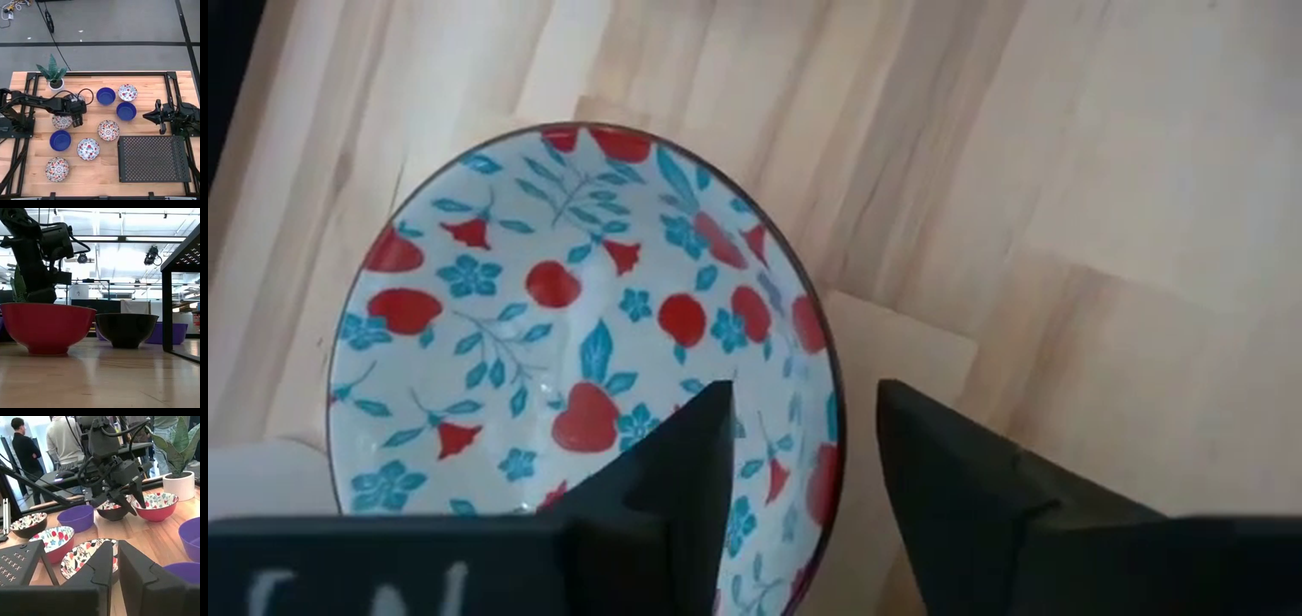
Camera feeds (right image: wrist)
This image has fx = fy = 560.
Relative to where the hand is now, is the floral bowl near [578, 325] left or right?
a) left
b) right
a
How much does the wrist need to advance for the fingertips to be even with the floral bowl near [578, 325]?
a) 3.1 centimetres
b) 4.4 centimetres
b
